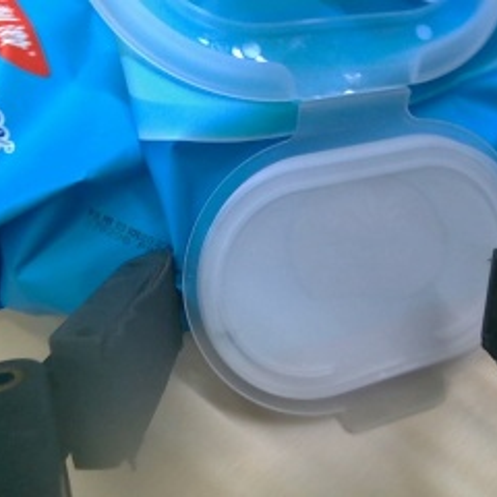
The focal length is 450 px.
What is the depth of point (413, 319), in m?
0.10
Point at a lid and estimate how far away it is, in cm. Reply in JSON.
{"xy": [253, 48], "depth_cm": 8.9}
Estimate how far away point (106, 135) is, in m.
0.08
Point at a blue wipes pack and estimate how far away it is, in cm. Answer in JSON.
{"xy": [326, 141], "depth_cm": 9.0}
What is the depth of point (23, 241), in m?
0.08
